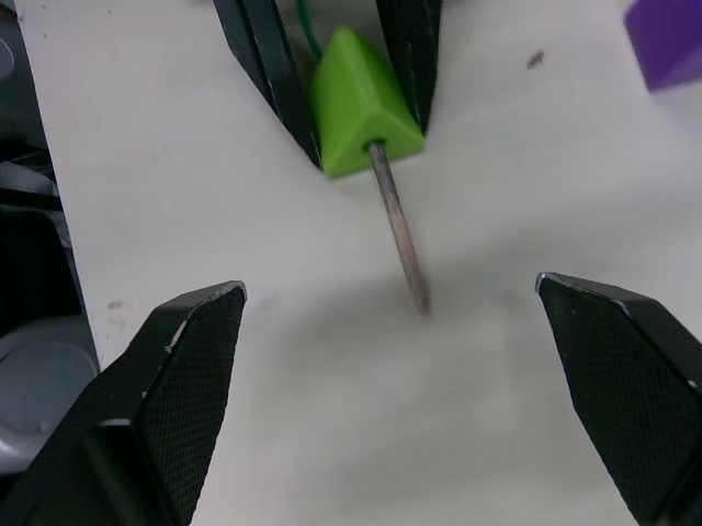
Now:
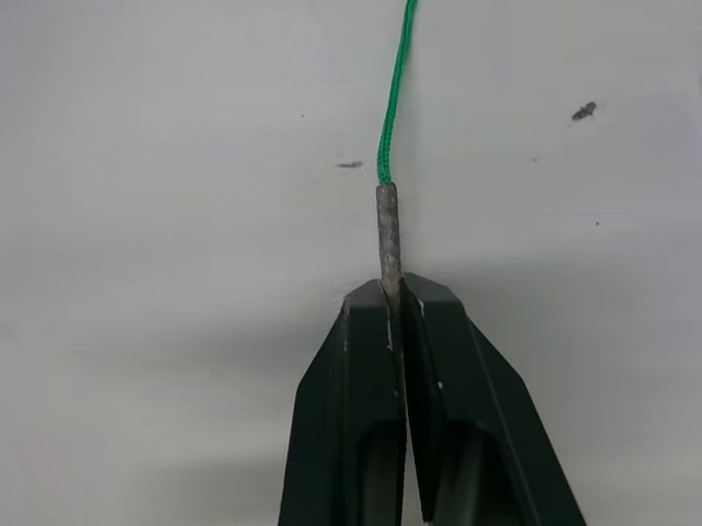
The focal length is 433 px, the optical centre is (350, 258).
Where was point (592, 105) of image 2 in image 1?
[541, 54]
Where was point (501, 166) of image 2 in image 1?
[479, 114]
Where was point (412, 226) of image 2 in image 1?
[421, 171]
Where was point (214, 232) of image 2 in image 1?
[270, 205]
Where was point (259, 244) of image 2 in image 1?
[307, 207]
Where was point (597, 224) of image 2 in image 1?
[559, 144]
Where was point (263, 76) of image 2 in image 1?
hidden
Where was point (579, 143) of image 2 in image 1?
[536, 85]
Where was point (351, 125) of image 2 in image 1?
hidden
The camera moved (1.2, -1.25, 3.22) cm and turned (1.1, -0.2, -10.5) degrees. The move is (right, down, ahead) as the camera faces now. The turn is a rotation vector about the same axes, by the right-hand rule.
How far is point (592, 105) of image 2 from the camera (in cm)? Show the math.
Match in image 1: (541, 54)
Lens distortion: small
With the camera's turn undone = (541, 54) rotated by (-1.1, 0.2, 10.5) degrees = (574, 102)
Shift in x = 574 − 592 = -18 px
Pixels from centre = 574 − 350 = 224 px
Depth = (focal length × move right − pixels from centre × move ahead) ÷ shift = (433 × 1.2 − 224 × 3.22) ÷ (-18) = (519.6 − 721.28) ÷ (-18) = -201.68 ÷ (-18) = 11.2 cm
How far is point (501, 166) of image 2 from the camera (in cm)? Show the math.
Match in image 1: (479, 114)
Lens distortion: small
With the camera's turn undone = (479, 114) rotated by (-1.1, 0.2, 10.5) degrees = (503, 149)
Shift in y = 149 − 166 = -17 px
Pixels from centre = 149 − 258 = -109 px
Depth = (focal length × move down − pixels from centre × move ahead) ÷ shift = (433 × (-1.25) − (-109) × 3.22) ÷ (-17) = (-541.25 − (-350.98)) ÷ (-17) = -190.27 ÷ (-17) = 11.2 cm
